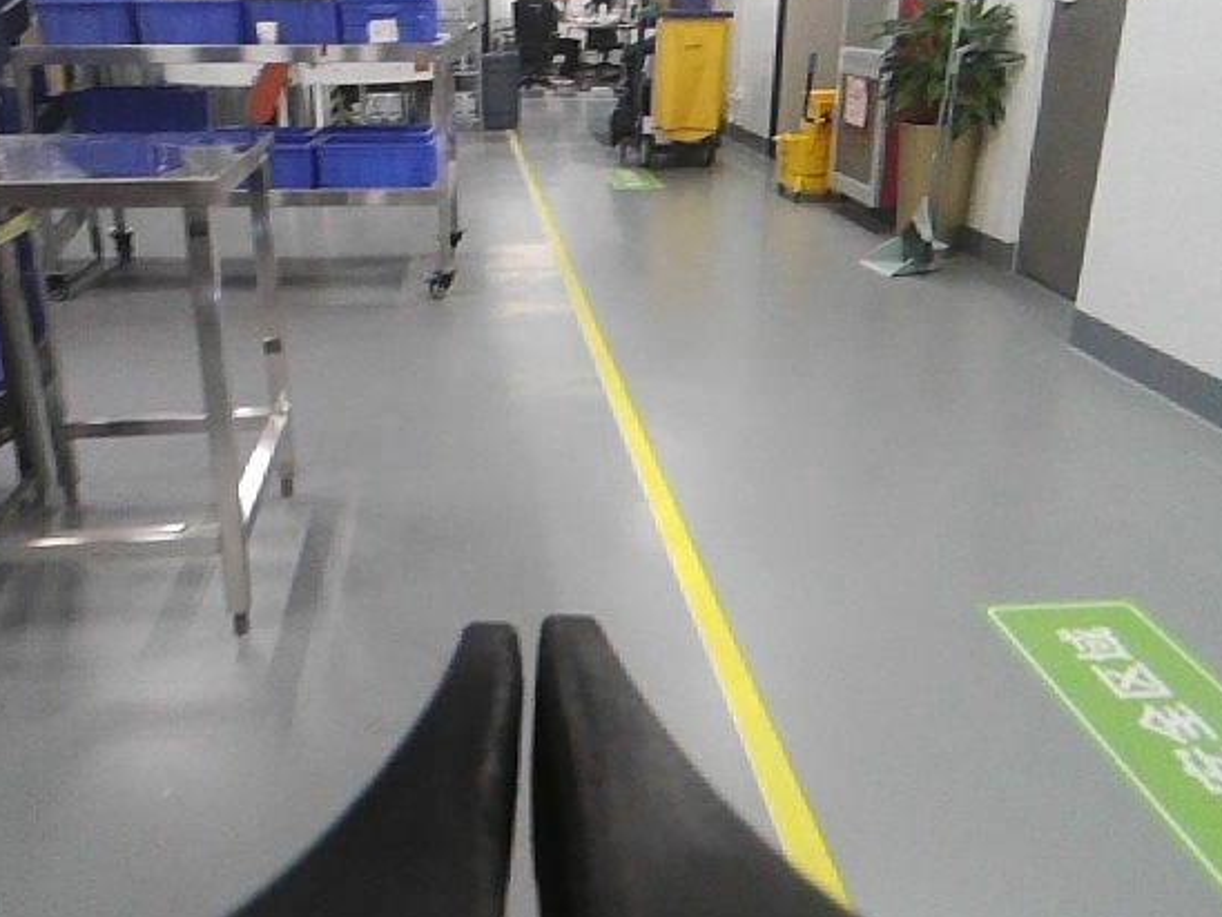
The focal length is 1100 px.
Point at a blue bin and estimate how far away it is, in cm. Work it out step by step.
Location: (166, 18)
Edges: (139, 21), (241, 21)
Apparent size = 241 - 139 = 102 px
True size: about 35.5 cm
Depth = focal length * true size / apparent size = 1100 * 35.5 / 102 = 382.8 cm
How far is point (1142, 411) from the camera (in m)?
2.897
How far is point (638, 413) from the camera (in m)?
2.889
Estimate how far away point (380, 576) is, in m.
2.075
